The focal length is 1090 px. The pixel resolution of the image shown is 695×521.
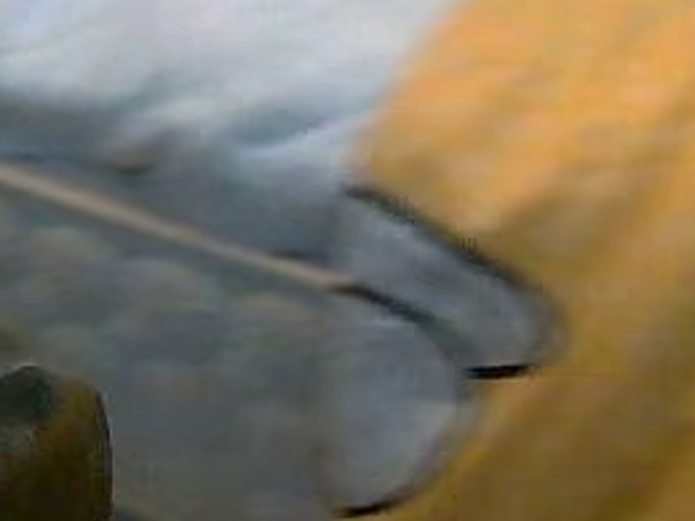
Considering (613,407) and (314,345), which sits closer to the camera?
(613,407)

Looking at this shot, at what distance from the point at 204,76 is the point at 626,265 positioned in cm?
22.6

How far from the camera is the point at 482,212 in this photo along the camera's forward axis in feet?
1.40

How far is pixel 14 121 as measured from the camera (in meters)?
0.58

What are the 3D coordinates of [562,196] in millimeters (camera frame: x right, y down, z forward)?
(82, -24, 418)

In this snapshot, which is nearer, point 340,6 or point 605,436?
point 605,436

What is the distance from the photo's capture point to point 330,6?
1.773 ft

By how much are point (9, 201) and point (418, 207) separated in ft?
0.84

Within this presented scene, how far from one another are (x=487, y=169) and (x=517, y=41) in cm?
8.0

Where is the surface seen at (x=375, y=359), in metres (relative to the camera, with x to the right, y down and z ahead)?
(0.012, 0.046, 0.496)

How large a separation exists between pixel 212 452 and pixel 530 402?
8.65 inches

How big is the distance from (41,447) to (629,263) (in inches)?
13.84

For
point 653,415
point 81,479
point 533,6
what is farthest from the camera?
point 533,6

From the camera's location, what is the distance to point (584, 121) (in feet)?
1.41

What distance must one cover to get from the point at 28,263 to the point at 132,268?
3.04 inches

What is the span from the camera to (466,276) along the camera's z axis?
44.5 centimetres

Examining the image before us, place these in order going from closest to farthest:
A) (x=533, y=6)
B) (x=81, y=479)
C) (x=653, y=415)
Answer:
(x=81, y=479) → (x=653, y=415) → (x=533, y=6)

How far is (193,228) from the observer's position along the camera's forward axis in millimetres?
533

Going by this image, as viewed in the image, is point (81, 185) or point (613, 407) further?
point (81, 185)

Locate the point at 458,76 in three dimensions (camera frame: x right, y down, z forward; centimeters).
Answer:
(4.7, -7.8, 47.4)

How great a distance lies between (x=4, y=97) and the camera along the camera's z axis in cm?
57.6

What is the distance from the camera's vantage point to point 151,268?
0.56 meters

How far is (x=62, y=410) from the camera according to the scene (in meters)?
0.09
